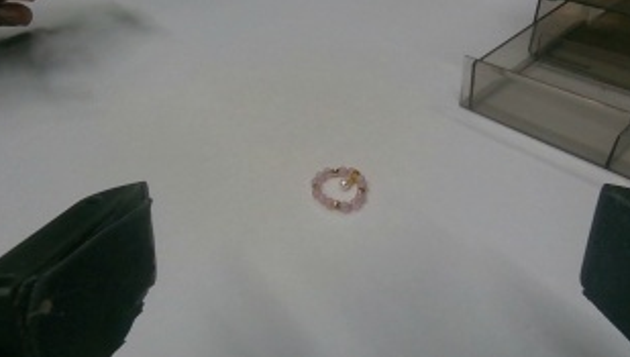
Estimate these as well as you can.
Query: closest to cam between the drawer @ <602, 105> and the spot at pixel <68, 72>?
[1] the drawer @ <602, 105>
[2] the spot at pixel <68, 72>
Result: [1] the drawer @ <602, 105>
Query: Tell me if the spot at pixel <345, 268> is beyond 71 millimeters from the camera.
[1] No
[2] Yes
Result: [2] Yes
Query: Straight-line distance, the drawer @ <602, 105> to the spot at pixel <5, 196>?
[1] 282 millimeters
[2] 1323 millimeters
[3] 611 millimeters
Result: [1] 282 millimeters
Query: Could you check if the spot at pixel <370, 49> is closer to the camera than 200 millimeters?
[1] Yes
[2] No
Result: [2] No
